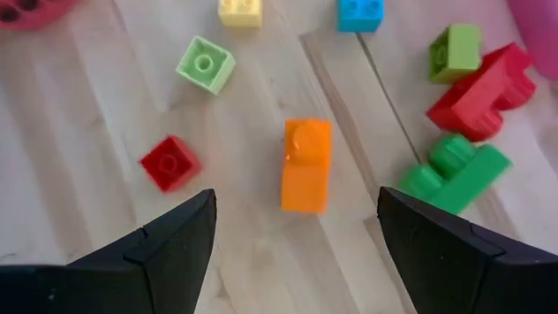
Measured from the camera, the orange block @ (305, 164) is 0.19m away.
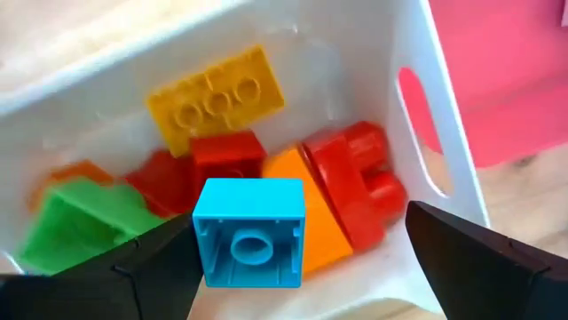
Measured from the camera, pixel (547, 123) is 0.18m away.
